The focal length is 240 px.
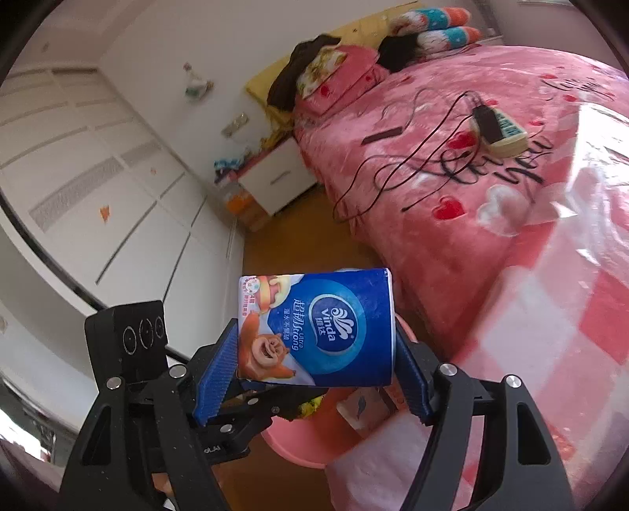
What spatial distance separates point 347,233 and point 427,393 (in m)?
1.24

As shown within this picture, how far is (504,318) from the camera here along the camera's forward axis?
0.11 meters

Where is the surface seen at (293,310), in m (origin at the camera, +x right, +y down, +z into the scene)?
(-0.010, 0.022, 0.104)

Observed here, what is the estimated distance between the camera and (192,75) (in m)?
1.35

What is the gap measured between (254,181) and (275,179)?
0.16m

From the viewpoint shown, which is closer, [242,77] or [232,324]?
[232,324]

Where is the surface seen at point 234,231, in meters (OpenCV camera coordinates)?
(-0.691, -0.244, 1.950)

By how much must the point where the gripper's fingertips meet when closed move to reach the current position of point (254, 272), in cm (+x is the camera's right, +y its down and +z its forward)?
(-42.4, 4.6, 147.1)

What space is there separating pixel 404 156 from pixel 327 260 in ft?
2.58

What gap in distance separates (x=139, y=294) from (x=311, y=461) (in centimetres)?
99.1

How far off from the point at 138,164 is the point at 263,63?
1.24 m

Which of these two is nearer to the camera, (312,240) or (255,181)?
(312,240)

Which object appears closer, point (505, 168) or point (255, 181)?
point (505, 168)

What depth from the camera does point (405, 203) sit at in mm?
403

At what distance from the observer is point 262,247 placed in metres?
1.76

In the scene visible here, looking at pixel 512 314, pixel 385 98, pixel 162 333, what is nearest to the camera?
pixel 512 314

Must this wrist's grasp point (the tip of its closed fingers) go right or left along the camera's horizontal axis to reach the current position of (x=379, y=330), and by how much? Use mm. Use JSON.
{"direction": "right", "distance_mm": 25}

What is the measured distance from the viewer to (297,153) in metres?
1.61

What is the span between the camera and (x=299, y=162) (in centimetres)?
166.1

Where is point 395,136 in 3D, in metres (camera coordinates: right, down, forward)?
(0.230, -0.364, 0.621)

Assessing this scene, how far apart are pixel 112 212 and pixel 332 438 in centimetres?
129.2

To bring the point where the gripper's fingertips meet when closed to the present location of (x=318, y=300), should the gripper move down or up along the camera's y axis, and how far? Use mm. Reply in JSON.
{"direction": "up", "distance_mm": 19}

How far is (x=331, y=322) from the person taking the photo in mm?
99

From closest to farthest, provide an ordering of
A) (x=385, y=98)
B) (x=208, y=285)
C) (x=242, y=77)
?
(x=385, y=98) → (x=208, y=285) → (x=242, y=77)

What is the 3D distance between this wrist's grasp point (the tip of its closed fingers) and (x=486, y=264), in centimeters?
23.3

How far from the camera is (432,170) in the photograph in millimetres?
420

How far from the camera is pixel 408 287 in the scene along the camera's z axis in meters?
0.39
